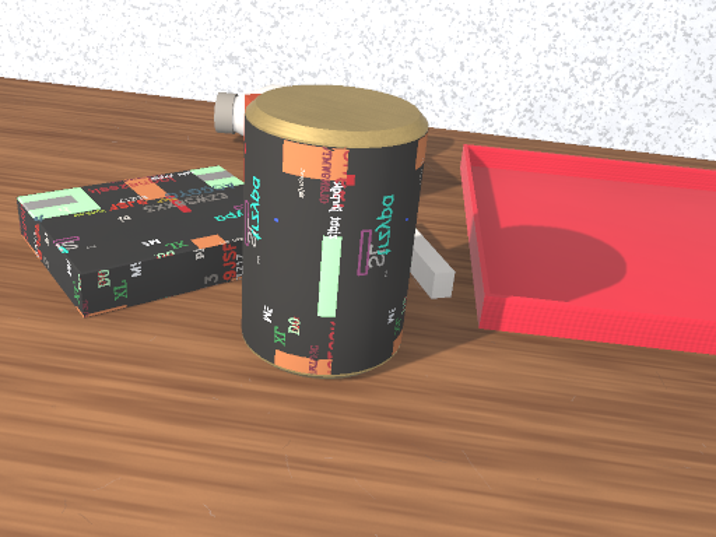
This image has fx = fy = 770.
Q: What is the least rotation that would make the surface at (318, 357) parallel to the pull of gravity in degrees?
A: about 0 degrees
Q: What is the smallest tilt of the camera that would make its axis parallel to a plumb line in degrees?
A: about 63 degrees
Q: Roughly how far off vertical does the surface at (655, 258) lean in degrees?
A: about 90 degrees
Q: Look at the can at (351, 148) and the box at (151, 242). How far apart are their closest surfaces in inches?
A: about 1.2 inches
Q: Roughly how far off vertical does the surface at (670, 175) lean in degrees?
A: about 0 degrees
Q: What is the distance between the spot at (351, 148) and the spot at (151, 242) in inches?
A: about 5.7 inches
